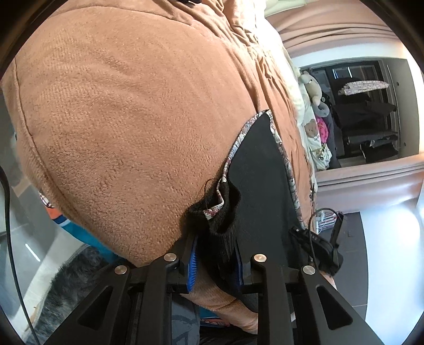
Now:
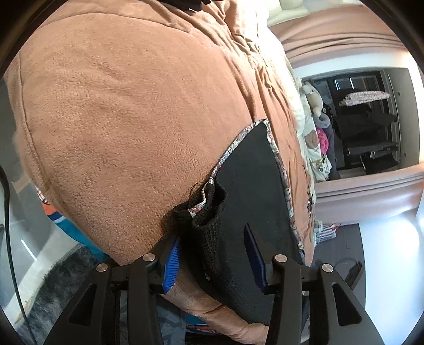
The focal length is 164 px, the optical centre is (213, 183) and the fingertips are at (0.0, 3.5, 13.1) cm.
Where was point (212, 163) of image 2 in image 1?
[224, 158]
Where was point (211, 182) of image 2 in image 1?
[225, 181]
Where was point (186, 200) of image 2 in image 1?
[201, 198]
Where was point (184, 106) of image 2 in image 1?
[194, 100]
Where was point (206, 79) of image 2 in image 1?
[212, 72]
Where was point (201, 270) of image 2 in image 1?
[216, 269]
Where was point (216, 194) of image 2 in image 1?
[231, 193]
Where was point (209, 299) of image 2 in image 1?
[224, 294]
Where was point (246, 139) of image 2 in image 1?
[250, 131]
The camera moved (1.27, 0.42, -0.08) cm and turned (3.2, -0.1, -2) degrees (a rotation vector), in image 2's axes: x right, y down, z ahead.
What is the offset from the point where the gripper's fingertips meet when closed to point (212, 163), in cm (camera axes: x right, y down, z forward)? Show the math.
In image 1: (224, 158)
Lens distortion: small
Corrected for the turn = (224, 158) rotated by (-3.2, 0.1, 2) degrees = (225, 168)
Shift in x = 225 - 212 = 13 px
Pixels from centre = 225 - 213 = 12 px
Depth = (focal length · move right - pixels from centre · move ahead) / shift = (164 · 1.27 - 12 · (-0.08)) / 13 = (208.28 - (-0.96)) / 13 = 209.24 / 13 = 16.1 cm
Right of the camera = (x - centre x) · depth / focal length = (212 - 213) · 16.1 / 164 = -0.1 cm
Down from the camera = (y - centre y) · depth / focal length = (163 - 183) · 16.1 / 164 = -2.0 cm
Offset = (right, down, depth) - fingertips = (-0.1, -2.0, 16.1) - (0.0, 3.5, 13.1) = (-0.1, -5.5, 3.0) cm
If I closed now, would that point be between the fingertips? no
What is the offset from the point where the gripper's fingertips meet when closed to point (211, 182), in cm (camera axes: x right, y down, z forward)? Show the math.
In image 1: (225, 181)
Lens distortion: small
Corrected for the turn = (225, 181) rotated by (-3.2, 0.1, 2) degrees = (225, 191)
Shift in x = 225 - 211 = 14 px
Pixels from centre = 225 - 213 = 12 px
Depth = (focal length · move right - pixels from centre · move ahead) / shift = (164 · 1.27 - 12 · (-0.08)) / 14 = (208.28 - (-0.96)) / 14 = 209.24 / 14 = 14.9 cm
Right of the camera = (x - centre x) · depth / focal length = (211 - 213) · 14.9 / 164 = -0.2 cm
Down from the camera = (y - centre y) · depth / focal length = (182 - 183) · 14.9 / 164 = -0.1 cm
Offset = (right, down, depth) - fingertips = (-0.2, -0.1, 14.9) - (0.0, 3.5, 13.1) = (-0.2, -3.6, 1.8) cm
If I closed now, would that point be between the fingertips? no
